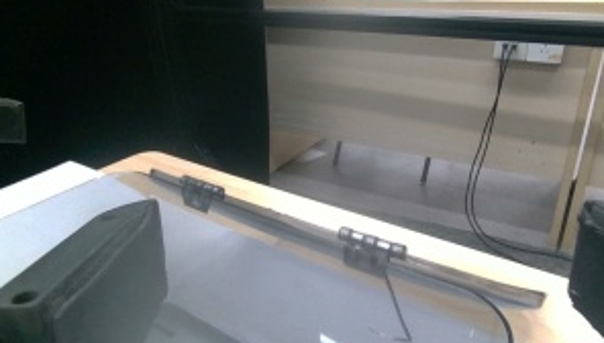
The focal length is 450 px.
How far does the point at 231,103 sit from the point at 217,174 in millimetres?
893

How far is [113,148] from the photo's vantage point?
4.690 ft

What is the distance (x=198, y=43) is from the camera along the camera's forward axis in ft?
4.484

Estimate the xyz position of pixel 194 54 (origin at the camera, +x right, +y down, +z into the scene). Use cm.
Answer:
(-32.6, -35.9, 139.3)

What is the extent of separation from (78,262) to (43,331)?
0.013 m

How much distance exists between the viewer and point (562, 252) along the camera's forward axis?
1.340 m

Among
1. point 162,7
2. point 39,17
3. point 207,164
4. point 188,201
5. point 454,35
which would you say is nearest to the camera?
point 188,201

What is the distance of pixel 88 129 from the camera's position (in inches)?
53.45

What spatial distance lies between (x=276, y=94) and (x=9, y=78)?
0.861 meters

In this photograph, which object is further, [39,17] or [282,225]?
[39,17]

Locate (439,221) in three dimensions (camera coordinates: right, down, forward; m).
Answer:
(0.499, 0.182, 1.573)

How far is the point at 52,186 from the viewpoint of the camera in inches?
18.97

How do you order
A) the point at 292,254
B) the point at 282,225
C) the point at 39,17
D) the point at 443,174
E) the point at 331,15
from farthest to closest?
the point at 443,174 > the point at 39,17 > the point at 331,15 > the point at 292,254 > the point at 282,225

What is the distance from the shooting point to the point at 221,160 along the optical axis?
1.526 metres

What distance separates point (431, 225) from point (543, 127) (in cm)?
51.3

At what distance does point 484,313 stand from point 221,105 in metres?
1.245

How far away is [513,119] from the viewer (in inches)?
49.26

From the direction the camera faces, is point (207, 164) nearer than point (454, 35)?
No

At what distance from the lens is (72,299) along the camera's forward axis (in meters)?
0.063

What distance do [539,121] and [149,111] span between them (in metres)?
1.216

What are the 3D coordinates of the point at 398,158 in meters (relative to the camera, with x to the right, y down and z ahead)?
(0.455, -0.061, 2.059)

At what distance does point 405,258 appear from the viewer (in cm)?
17.4

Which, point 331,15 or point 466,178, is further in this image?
point 466,178
